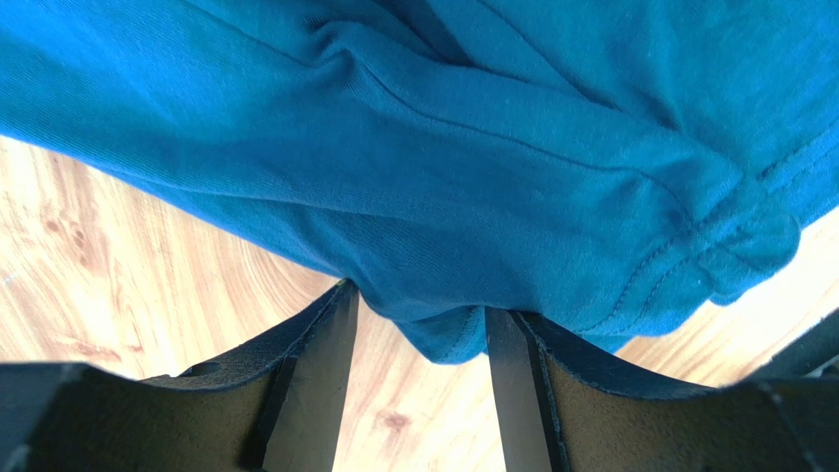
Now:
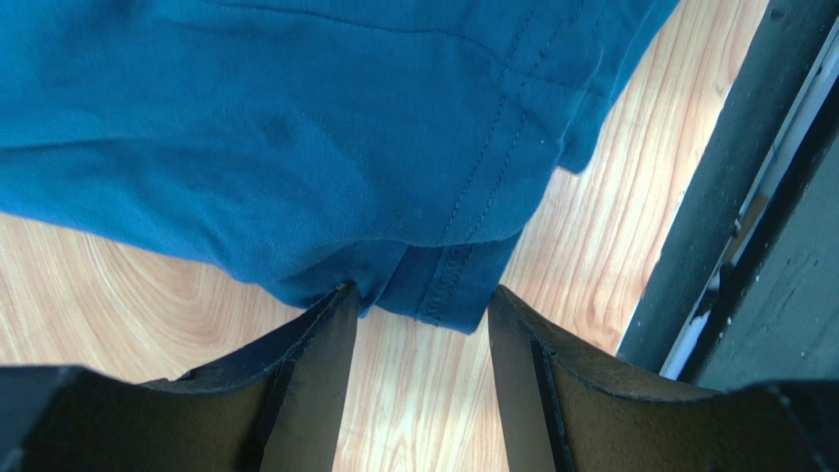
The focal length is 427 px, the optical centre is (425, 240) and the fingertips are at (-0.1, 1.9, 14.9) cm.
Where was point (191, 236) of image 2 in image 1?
[343, 269]
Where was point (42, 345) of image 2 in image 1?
[189, 298]
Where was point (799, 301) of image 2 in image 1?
out of view
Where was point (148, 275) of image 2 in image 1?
[284, 270]
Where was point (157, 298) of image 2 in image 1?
[288, 288]
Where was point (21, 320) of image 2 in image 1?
[177, 278]
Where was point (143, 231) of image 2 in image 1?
[298, 252]
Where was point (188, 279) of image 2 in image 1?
[317, 281]
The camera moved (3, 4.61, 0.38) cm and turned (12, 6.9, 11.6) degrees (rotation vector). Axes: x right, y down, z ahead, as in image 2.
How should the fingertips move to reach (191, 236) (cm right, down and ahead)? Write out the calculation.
Same point in image 1: (343, 269)
Lens distortion: small
With the camera's turn undone = (343, 269) rotated by (-12, -6.9, -11.6) degrees = (301, 386)
Disparity in y = 386 - 236 = 150 px
Pixels from centre = 386 - 240 = 146 px
Depth = (focal length · move down - pixels from centre · move ahead) / disparity = (427 · 4.61 - 146 · 0.38) / 150 = (1968.47 - 55.48) / 150 = 1912.99 / 150 = 12.8 cm
Right of the camera = (x - centre x) · depth / focal length = (191 - 425) · 12.8 / 427 = -7.0 cm
Down from the camera = (y - centre y) · depth / focal length = (236 - 240) · 12.8 / 427 = -0.1 cm
From the fingertips = (right, down, depth) - fingertips = (-7.0, -0.1, 12.8) - (-0.1, 1.9, 14.9) = (-6.9, -2.0, -2.1) cm
If I closed now, would that point be between the fingertips? no
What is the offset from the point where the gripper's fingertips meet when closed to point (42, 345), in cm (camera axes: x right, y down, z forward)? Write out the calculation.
Same point in image 1: (189, 298)
Lens distortion: small
With the camera's turn undone = (189, 298) rotated by (-12, -6.9, -11.6) degrees = (127, 462)
Disparity in y = 462 - 345 = 117 px
Pixels from centre = 462 - 240 = 222 px
Depth = (focal length · move down - pixels from centre · move ahead) / disparity = (427 · 4.61 - 222 · 0.38) / 117 = (1968.47 - 84.36) / 117 = 1884.11 / 117 = 16.1 cm
Right of the camera ≈ -14.6 cm
Down from the camera ≈ 4.0 cm
From the fingertips = (right, down, depth) - fingertips = (-14.6, 4.0, 16.1) - (-0.1, 1.9, 14.9) = (-14.5, 2.1, 1.2) cm
If I closed now, would that point be between the fingertips? no
